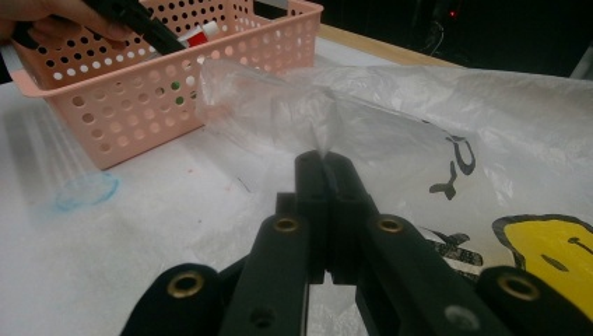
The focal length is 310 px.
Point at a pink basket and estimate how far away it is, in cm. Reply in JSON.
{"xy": [120, 95], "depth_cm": 24.6}
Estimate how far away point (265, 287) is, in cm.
5.4
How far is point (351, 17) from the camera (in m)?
1.38
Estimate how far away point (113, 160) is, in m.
0.27
